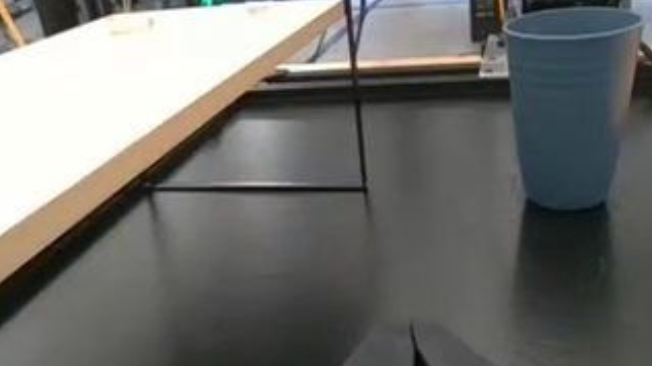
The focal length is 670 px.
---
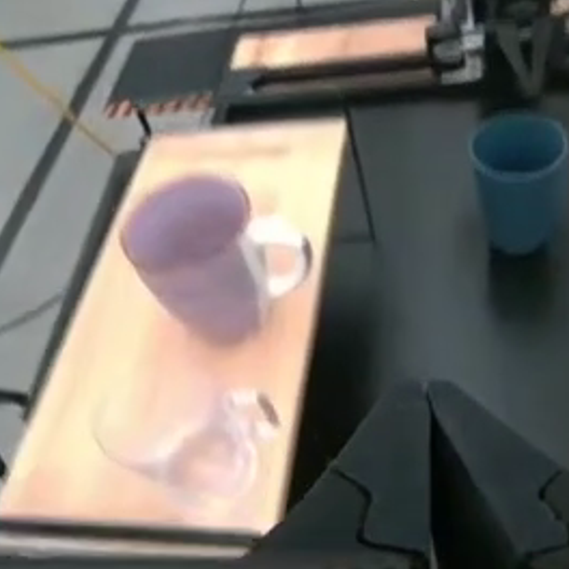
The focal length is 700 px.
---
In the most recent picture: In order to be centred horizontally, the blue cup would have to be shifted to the left.
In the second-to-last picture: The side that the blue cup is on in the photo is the right.
